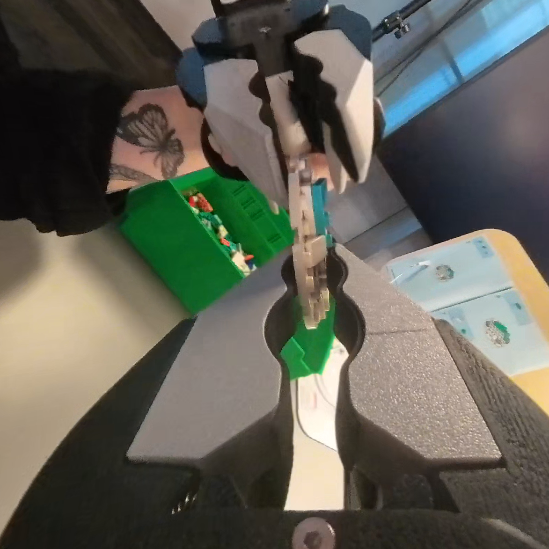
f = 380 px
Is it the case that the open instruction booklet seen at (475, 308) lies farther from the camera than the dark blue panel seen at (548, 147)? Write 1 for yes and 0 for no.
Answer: 0
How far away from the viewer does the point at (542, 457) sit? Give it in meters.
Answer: 0.058 meters
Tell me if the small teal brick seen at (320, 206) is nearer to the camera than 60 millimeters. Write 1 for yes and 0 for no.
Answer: 0
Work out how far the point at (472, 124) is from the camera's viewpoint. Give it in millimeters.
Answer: 1259 millimeters
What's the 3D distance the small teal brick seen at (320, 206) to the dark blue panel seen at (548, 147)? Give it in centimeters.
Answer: 154.7 centimeters
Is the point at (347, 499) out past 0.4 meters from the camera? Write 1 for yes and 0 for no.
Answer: 1
